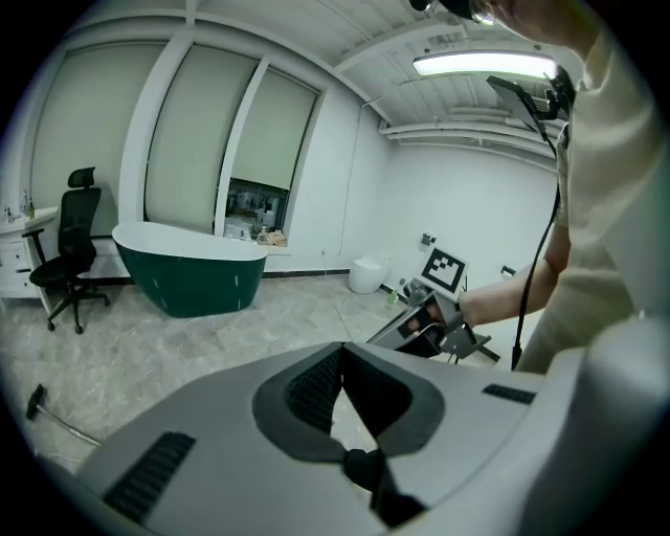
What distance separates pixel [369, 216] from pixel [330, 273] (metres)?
Looks like 1.203 metres.
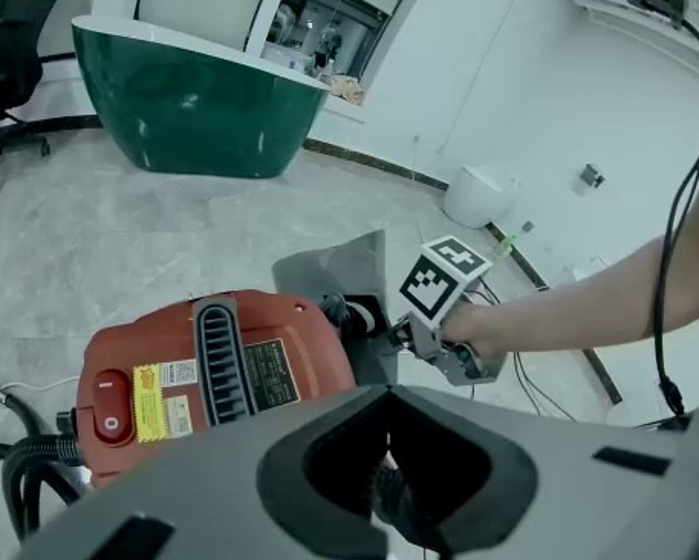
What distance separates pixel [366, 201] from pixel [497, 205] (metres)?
Looks like 1.250 metres.
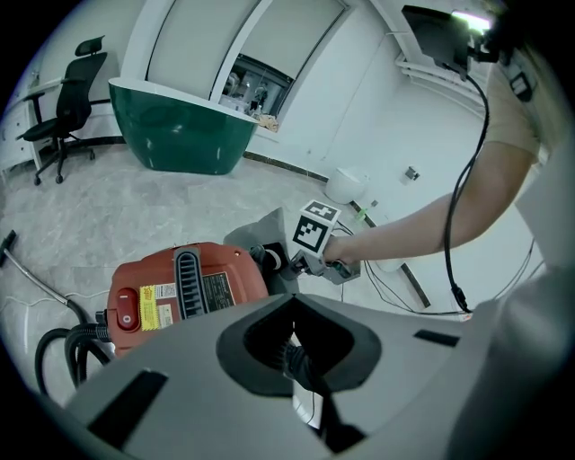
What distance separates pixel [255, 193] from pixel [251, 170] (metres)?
Looks like 0.461 metres.
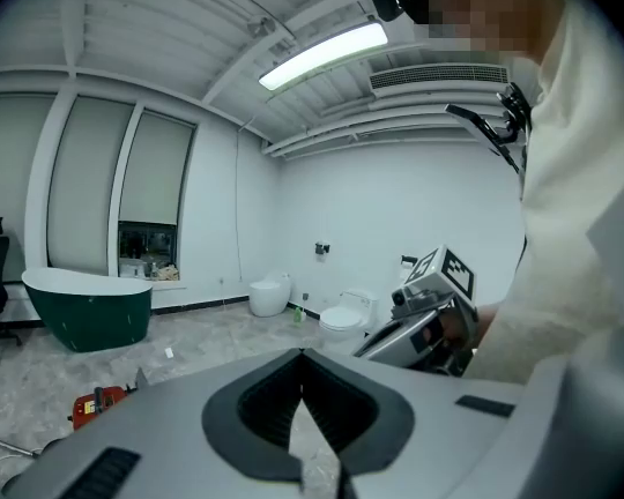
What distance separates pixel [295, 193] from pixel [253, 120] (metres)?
Looks like 1.312 metres.
